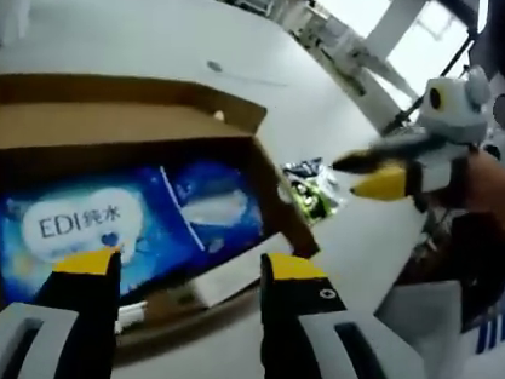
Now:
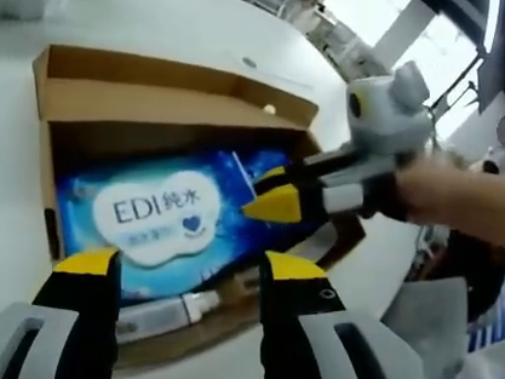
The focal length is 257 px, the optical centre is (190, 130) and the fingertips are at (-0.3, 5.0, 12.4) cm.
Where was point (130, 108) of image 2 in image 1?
[54, 131]
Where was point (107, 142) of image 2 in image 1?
[36, 164]
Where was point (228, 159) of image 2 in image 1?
[154, 174]
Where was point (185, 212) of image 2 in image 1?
[105, 228]
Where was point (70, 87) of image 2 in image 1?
[11, 114]
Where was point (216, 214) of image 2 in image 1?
[137, 230]
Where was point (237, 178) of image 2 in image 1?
[163, 193]
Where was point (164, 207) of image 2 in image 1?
[84, 223]
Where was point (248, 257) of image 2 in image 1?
[174, 272]
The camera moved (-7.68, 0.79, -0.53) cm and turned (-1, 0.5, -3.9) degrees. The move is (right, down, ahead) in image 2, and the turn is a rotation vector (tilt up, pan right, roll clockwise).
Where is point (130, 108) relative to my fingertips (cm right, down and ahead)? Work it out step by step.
In image 1: (54, 131)
Lens distortion: too large to triangulate
Estimated depth ≈ 21.6 cm
Right of the camera ≈ -5.2 cm
Down from the camera ≈ -1.9 cm
Offset = (right, down, depth) - fingertips = (-5.2, -1.9, 21.6) - (-0.3, 5.0, 12.4) = (-4.9, -6.9, 9.2) cm
Between the fingers? no
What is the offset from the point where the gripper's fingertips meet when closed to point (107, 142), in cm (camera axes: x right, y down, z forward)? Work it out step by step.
In image 1: (36, 164)
Lens distortion: too large to triangulate
Estimated depth ≈ 18.8 cm
Right of the camera ≈ -6.3 cm
Down from the camera ≈ 0.9 cm
Offset = (right, down, depth) - fingertips = (-6.3, 0.9, 18.8) - (-0.3, 5.0, 12.4) = (-6.0, -4.1, 6.4) cm
Between the fingers? no
